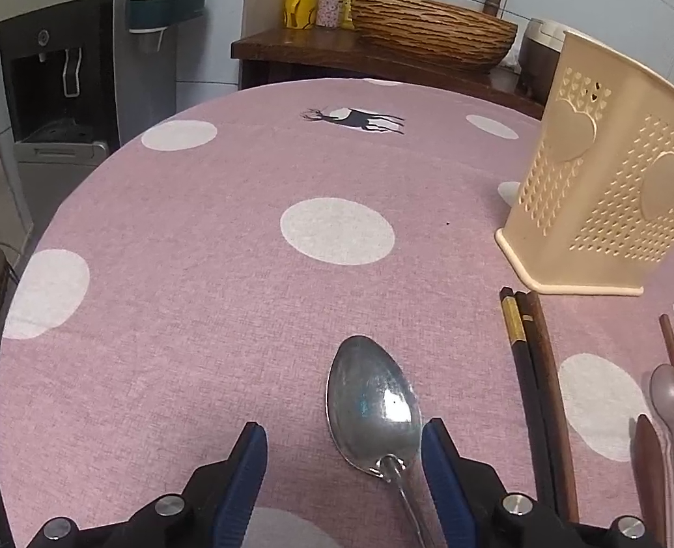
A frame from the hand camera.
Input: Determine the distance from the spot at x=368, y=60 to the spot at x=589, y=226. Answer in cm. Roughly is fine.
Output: 64
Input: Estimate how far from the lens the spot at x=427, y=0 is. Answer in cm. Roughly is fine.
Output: 63
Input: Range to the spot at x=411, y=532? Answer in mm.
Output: 120
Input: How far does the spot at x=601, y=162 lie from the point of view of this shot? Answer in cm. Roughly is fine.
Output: 17
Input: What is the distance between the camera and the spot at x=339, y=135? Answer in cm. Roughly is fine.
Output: 36
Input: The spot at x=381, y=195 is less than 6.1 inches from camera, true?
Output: no
